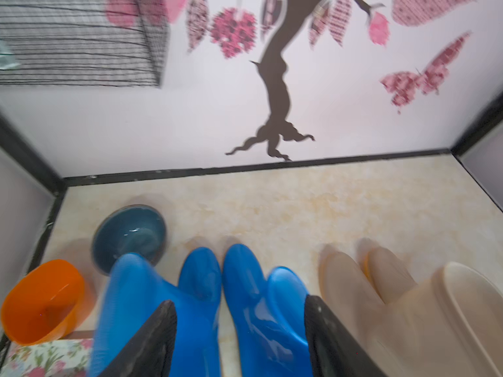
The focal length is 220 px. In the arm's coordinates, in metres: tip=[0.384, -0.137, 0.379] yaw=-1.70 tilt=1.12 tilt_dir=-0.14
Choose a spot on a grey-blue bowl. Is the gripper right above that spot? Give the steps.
Grey-blue bowl: pixel (131, 231)
Going straight down, the gripper lands at: (232, 355)
Error right in the picture: about -0.223 m
Error up in the picture: about 0.204 m
Picture right, in the arm's axes = (cos(yaw), sin(yaw)) = (cos(-1.70), sin(-1.70)) = (-0.129, -0.992)
Picture up, in the arm's axes = (-sin(yaw), cos(yaw)) = (0.992, -0.129)
Move = error right * picture right + error up * picture up = -0.223 * (-0.129, -0.992) + 0.204 * (0.992, -0.129) = (0.231, 0.195) m
Goal = tip + move = (0.384, -0.137) + (0.231, 0.195) = (0.615, 0.058) m
Distance to move = sqrt(0.231^2 + 0.195^2) = 0.302 m
Lined up (within 0.02 m)? 0.302 >= 0.02, so no
